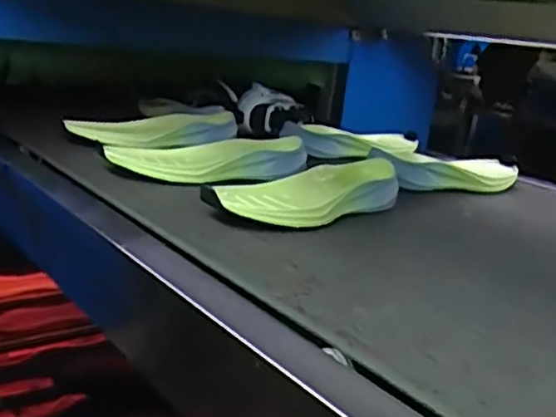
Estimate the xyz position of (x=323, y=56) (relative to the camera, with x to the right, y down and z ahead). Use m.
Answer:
(0.093, -0.309, 1.347)

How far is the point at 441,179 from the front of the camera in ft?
3.185

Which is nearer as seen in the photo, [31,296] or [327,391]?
[327,391]

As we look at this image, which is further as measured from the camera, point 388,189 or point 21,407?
point 21,407

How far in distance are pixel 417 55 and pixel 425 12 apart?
127 mm

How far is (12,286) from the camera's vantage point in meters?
1.589

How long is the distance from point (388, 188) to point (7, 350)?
0.965 metres

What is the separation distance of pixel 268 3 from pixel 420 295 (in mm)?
668

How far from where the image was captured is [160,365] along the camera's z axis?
85.2cm

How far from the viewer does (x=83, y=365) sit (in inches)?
45.80

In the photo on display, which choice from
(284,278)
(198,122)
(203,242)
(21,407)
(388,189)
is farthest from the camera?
(21,407)

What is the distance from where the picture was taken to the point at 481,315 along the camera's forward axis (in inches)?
20.65

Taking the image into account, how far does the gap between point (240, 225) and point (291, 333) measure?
9.49 inches

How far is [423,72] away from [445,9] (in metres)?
0.169

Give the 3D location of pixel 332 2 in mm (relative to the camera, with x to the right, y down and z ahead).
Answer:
(101, -380, 1221)

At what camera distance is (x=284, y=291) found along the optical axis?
0.535 meters

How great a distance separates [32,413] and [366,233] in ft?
2.653

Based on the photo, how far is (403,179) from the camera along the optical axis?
0.909 metres

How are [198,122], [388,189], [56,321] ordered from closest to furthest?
[388,189]
[198,122]
[56,321]

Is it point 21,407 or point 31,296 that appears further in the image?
point 31,296

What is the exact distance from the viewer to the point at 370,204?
31.22 inches

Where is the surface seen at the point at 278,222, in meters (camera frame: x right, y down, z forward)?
(0.001, 0.015, 0.710)

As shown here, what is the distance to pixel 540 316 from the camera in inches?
21.28
